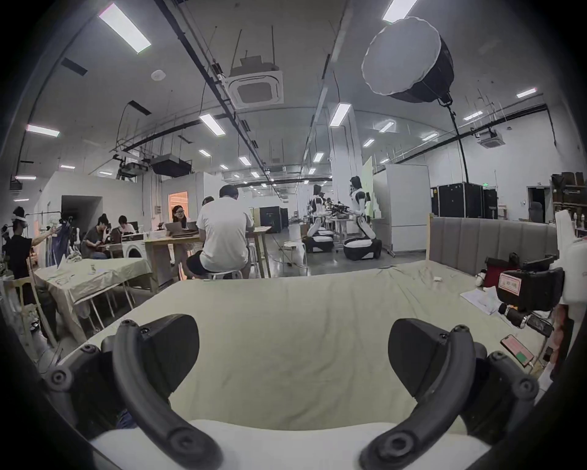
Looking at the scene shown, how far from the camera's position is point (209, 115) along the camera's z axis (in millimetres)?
3114

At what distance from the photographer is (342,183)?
5868 mm

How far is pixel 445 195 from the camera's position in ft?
10.500

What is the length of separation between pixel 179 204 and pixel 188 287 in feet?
23.049

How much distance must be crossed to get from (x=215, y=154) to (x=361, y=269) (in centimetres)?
836.9

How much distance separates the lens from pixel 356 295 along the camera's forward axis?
800 millimetres

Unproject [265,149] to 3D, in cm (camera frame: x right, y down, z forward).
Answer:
(-149.1, -447.1, 823.6)

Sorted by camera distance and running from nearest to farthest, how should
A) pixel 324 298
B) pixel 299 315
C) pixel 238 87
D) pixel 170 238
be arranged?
pixel 299 315, pixel 324 298, pixel 170 238, pixel 238 87

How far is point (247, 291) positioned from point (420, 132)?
31.144 feet

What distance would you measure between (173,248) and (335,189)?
531.6 centimetres

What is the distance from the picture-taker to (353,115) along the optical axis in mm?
5409

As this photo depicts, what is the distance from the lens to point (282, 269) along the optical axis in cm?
296.0

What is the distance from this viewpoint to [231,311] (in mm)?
721

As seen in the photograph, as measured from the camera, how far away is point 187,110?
4.157 m

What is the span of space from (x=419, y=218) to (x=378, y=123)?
5497 millimetres

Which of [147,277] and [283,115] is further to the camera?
[283,115]

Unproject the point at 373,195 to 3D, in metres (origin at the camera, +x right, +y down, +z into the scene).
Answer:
(1.748, -0.872, 3.522)

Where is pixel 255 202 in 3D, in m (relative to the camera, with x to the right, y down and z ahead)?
(-1.894, -1.629, 8.315)

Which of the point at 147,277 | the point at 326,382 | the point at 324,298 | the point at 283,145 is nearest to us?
the point at 326,382

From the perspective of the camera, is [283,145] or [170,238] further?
[283,145]

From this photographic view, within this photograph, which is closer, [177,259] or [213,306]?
[213,306]

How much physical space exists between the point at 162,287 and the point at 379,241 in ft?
12.303

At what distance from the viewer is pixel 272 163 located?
28.713ft
